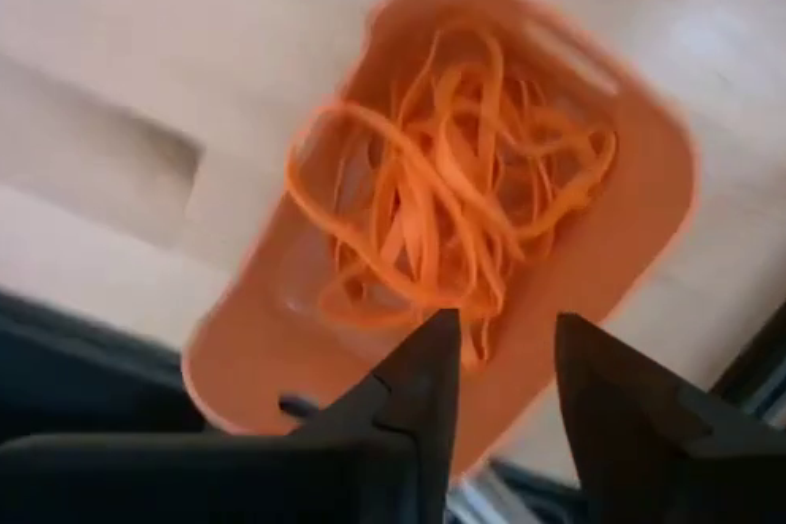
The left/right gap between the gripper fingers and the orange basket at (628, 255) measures 3.9 cm to the right.
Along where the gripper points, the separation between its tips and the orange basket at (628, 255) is 4.8 cm.
